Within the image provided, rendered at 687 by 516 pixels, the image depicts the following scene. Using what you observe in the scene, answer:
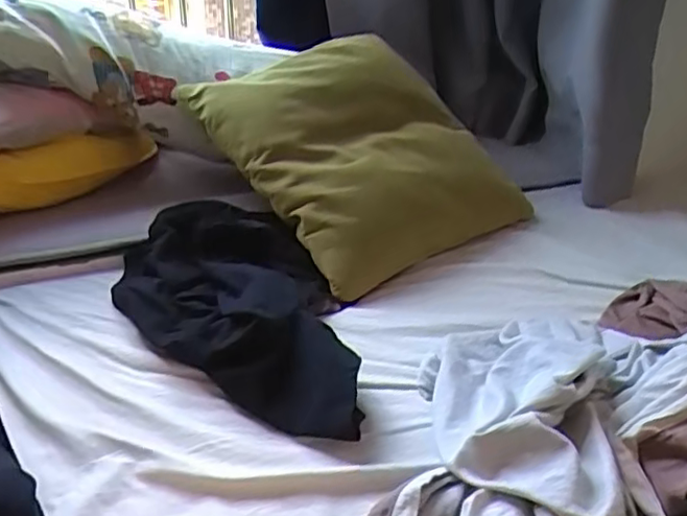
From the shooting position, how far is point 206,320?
2.286ft

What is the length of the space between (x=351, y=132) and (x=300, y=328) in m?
0.490

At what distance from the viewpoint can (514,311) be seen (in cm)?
78.3

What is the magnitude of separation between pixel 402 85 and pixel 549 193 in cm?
31.8

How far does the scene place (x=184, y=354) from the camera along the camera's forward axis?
666 mm

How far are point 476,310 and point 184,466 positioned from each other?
1.310 feet

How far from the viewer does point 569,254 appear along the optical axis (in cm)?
102.0

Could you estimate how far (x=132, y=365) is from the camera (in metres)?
0.676

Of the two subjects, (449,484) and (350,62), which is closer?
(449,484)

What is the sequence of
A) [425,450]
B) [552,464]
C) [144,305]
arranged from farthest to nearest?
1. [144,305]
2. [425,450]
3. [552,464]

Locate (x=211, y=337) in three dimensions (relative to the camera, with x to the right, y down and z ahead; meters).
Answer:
(-0.133, 0.081, 0.656)

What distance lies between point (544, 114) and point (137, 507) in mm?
1116

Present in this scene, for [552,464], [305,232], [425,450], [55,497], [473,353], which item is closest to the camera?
[552,464]

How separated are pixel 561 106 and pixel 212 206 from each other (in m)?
0.701

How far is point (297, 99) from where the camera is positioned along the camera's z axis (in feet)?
3.046

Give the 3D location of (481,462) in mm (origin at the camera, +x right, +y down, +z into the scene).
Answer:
(92, 136, 432)

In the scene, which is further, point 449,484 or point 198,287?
point 198,287

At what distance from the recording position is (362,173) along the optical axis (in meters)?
0.857

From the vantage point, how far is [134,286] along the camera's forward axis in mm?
781

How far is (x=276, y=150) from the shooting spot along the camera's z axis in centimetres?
87.1

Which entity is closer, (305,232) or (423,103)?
(305,232)

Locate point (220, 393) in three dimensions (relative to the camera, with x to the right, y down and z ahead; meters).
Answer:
(-0.119, 0.131, 0.629)

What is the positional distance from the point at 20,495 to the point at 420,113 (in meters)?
0.816
